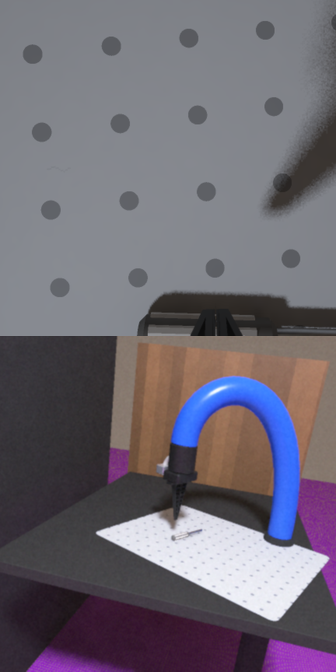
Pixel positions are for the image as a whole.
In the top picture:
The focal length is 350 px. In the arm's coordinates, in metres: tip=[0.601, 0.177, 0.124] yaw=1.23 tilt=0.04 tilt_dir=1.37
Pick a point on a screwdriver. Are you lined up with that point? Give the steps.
Screwdriver: pixel (244, 323)
Going straight down, the gripper lands at: (211, 269)
Gap right in the picture ≈ 0.014 m
Gap up in the picture ≈ -0.021 m
Picture right, in the arm's axes = (cos(yaw), sin(yaw)) = (cos(1.23), sin(1.23)) = (0.334, 0.942)
Picture up, in the arm's axes = (-sin(yaw), cos(yaw)) = (-0.942, 0.334)
Move = gap right × picture right + gap up × picture up = 0.014 × (0.334, 0.942) + (-0.021) × (-0.942, 0.334) = (0.024, 0.006) m
New position = tip + move = (0.601, 0.177) + (0.024, 0.006) = (0.625, 0.183) m
Distance to move = √(0.024² + 0.006²) = 0.025 m
Lined up (within 0.02 m)? 0.025 ≥ 0.02, so no
